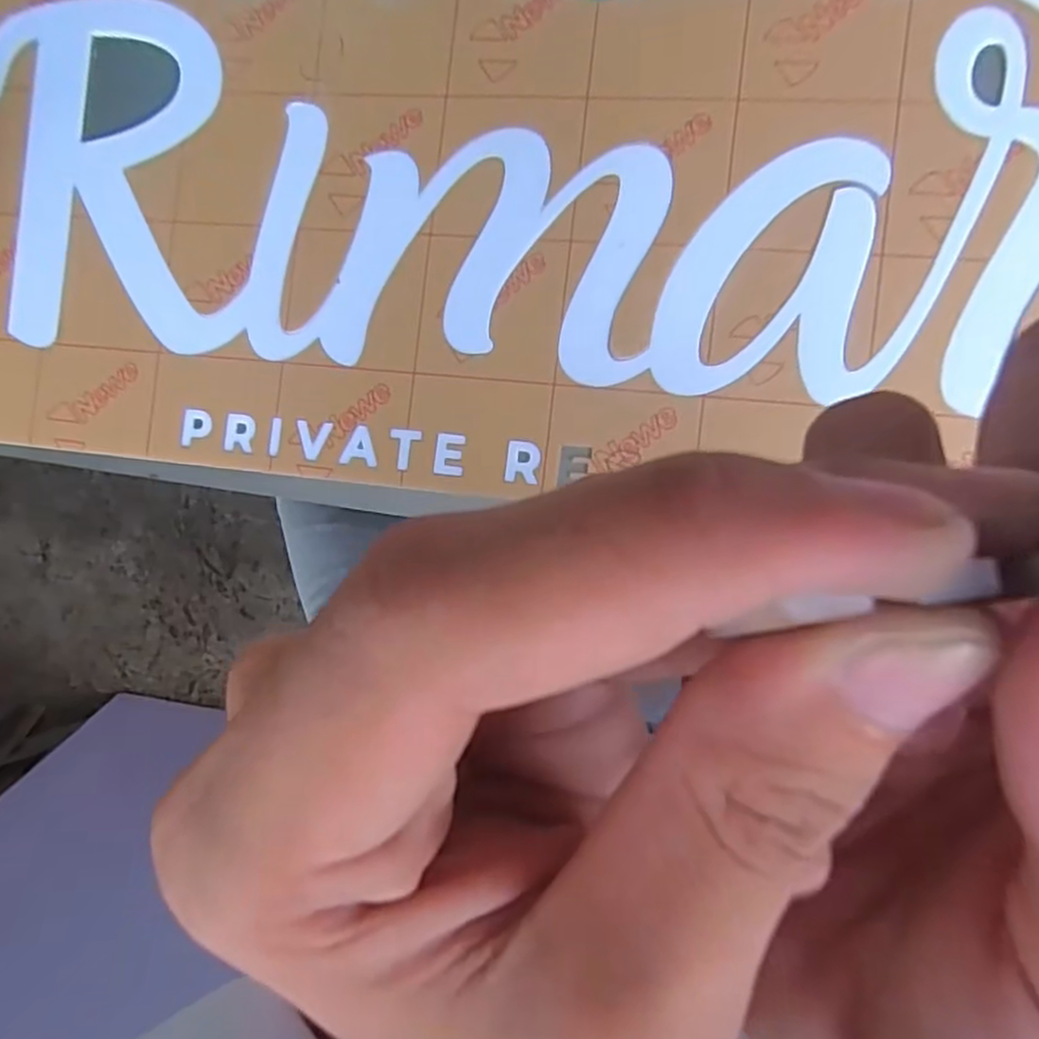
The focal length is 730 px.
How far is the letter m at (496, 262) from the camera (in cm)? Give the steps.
Edges: (323, 348), (671, 167)
True size ≈ 27.3 cm
Size in the image = √((671 − 323)² + (348 − 167)²) = 392 px
Distance = focal length × true size / size in the image = 730 × 27.3 / 392 = 50.8 cm
